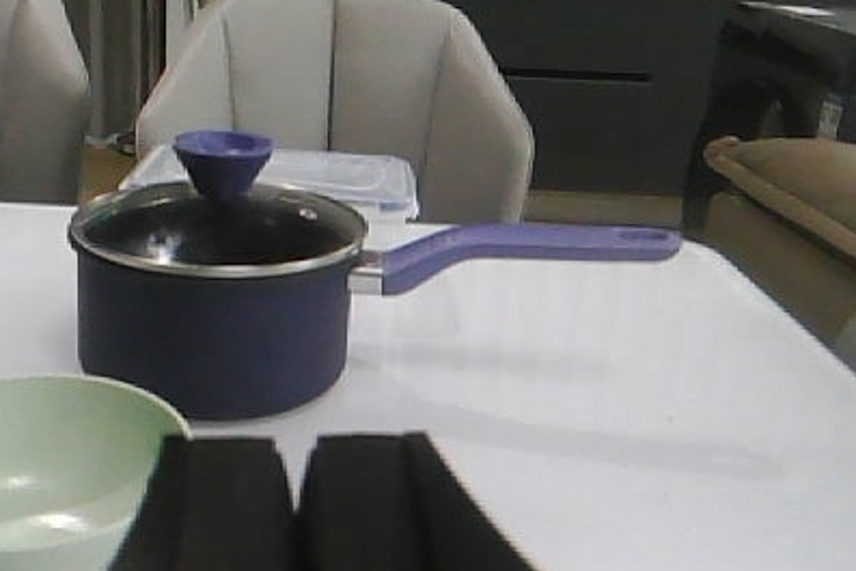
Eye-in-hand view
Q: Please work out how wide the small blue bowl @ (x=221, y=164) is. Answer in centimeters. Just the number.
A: 4.6
